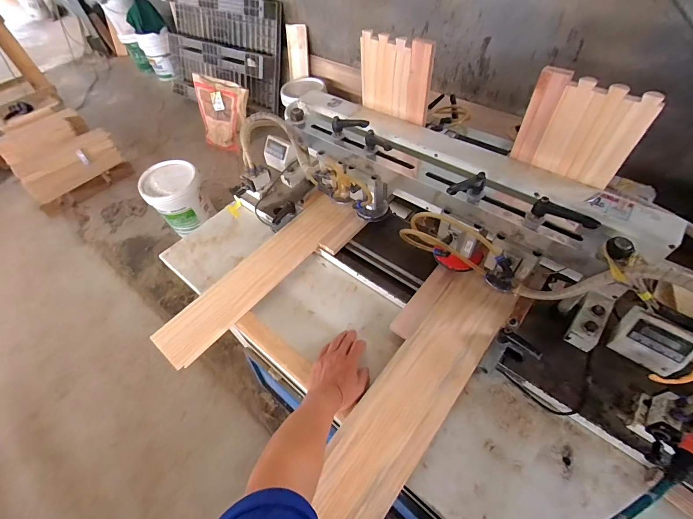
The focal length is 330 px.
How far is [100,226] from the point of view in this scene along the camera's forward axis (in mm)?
2018

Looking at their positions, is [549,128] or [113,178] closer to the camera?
[549,128]

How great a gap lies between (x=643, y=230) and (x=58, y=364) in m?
2.130

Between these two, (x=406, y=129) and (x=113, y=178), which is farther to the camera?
(x=113, y=178)

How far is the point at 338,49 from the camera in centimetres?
208.7

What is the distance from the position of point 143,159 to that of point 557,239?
8.845ft

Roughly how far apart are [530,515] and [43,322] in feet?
7.096

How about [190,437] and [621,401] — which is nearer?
[621,401]

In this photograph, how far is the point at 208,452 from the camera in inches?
51.62

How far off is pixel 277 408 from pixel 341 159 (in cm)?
110.4

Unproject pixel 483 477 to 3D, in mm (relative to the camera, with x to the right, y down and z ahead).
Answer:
(212, 339, 509)

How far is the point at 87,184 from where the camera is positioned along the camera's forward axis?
206.7 cm

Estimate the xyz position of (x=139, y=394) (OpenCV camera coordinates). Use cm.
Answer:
(-86.5, 56.7, 137.3)

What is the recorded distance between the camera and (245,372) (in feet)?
4.932

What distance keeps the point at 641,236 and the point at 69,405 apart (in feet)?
6.401

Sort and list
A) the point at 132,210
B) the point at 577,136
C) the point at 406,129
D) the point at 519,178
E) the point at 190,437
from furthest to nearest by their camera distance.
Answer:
the point at 132,210
the point at 190,437
the point at 406,129
the point at 519,178
the point at 577,136

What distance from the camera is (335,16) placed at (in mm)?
1962

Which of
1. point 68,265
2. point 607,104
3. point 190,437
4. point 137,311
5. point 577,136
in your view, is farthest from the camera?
point 68,265

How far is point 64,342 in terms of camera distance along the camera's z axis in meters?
1.578

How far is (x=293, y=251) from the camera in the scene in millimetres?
754

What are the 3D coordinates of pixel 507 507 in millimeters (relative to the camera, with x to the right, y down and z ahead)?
(238, 368, 486)

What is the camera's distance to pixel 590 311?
60.8 cm

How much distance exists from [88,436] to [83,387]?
0.223 m
